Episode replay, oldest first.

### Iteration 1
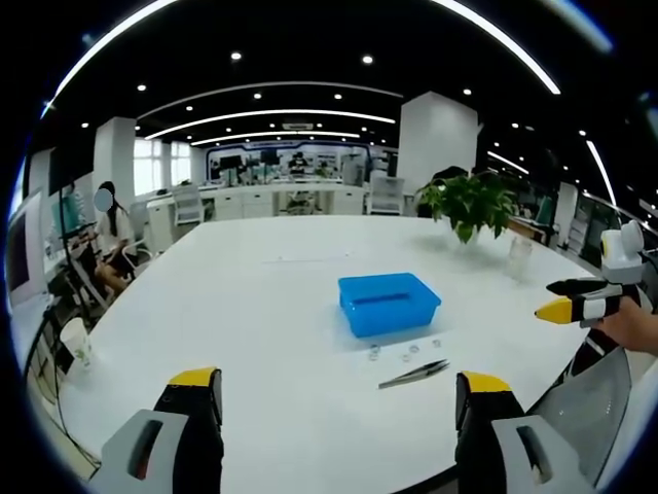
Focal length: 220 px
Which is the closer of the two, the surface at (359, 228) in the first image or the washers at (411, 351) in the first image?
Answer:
The washers at (411, 351) in the first image
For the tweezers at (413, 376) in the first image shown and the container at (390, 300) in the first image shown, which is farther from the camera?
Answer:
The container

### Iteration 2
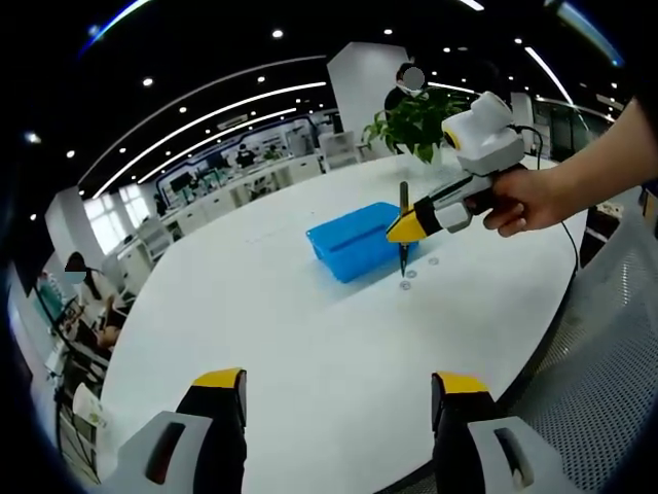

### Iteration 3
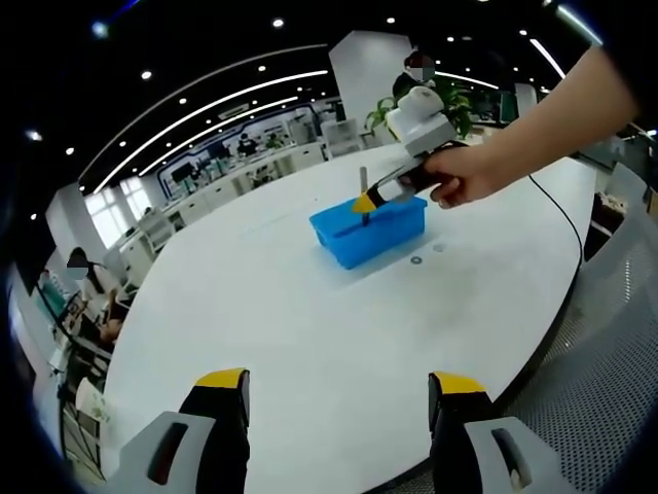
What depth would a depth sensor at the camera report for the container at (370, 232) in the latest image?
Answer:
11.7 in
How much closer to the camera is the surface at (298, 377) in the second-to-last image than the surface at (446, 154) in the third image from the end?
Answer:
100.0 in
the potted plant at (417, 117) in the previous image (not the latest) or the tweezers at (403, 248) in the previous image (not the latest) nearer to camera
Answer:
The tweezers
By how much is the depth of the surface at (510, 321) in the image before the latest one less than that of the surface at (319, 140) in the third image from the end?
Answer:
189.1 in
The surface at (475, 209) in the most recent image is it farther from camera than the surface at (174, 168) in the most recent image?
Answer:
No
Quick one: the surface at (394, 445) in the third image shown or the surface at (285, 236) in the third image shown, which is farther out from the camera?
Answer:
The surface at (285, 236) in the third image shown
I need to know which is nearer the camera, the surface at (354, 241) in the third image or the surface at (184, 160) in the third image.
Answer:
The surface at (354, 241) in the third image
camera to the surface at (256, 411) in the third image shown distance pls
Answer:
6.9 in
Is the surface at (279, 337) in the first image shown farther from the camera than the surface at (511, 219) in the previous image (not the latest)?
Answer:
Yes
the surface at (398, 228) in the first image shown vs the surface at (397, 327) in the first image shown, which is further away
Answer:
The surface at (398, 228) in the first image shown
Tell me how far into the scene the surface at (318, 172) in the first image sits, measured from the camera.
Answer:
198.5 in
